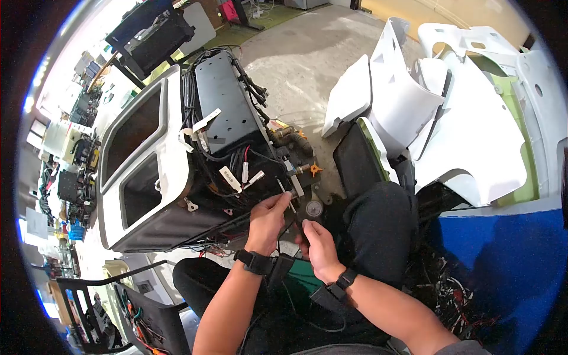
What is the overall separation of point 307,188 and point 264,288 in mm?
513

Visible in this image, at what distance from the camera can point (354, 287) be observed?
27.9 centimetres

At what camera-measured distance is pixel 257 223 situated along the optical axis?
12.59 inches

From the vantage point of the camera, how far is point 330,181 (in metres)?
0.801

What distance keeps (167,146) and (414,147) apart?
2.152 feet

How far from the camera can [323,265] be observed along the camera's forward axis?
0.311 meters

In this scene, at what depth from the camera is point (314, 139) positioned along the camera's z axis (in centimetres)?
89.6

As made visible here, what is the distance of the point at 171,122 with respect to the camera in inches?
10.87

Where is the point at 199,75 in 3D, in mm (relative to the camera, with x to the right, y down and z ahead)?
(-210, -240, 296)

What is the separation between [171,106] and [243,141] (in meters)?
0.214

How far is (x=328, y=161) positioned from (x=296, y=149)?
17.6 cm

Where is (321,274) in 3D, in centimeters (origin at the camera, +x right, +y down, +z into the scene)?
(4.6, 16.3, 31.2)

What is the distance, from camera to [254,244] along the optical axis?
0.968 feet

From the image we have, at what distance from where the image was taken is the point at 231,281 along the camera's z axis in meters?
0.263

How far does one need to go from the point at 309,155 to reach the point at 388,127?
1.170 ft

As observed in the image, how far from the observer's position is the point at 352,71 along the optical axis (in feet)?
2.224

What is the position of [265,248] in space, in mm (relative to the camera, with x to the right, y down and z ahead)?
(-55, 106, 301)
